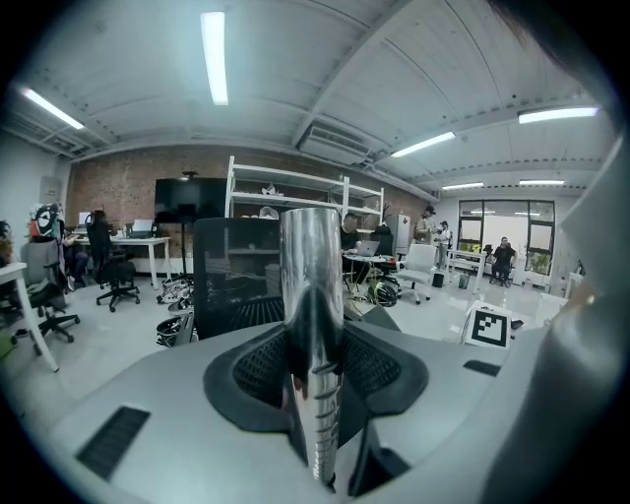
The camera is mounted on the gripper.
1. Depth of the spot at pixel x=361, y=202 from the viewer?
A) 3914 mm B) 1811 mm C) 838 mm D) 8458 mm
A)
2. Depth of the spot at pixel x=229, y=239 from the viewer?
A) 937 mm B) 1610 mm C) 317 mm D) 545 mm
D)
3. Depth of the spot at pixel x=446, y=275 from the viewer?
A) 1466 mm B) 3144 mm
B)
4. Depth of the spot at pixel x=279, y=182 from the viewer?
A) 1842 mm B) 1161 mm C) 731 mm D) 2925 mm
D)
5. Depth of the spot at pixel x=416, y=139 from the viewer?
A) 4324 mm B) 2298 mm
B)
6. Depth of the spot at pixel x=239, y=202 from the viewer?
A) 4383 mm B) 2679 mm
B)
